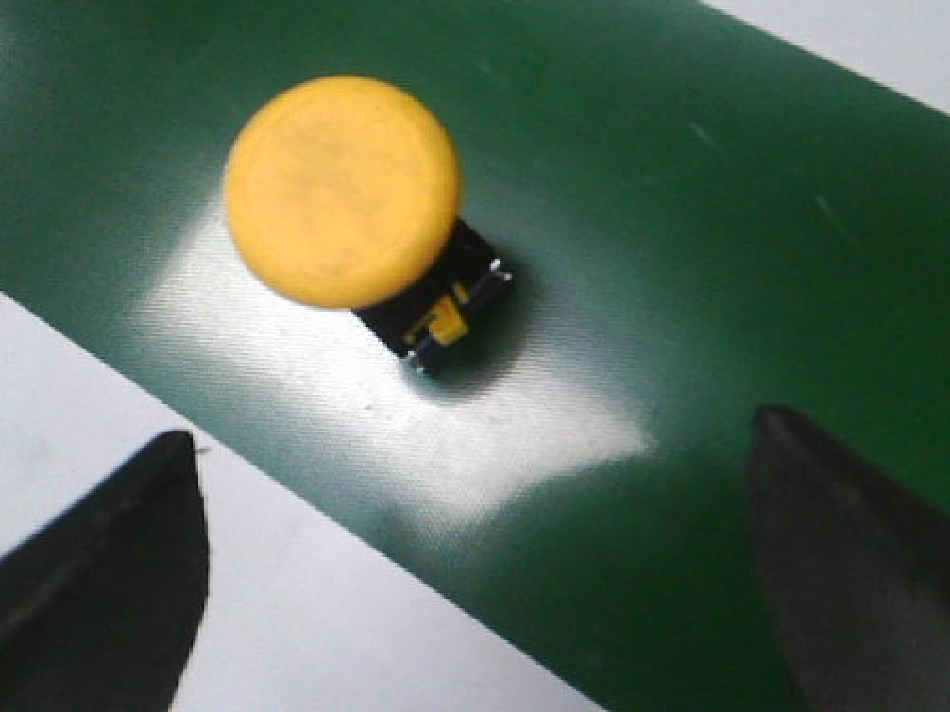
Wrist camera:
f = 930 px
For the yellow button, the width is 37 mm.
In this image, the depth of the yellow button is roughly 140 mm.
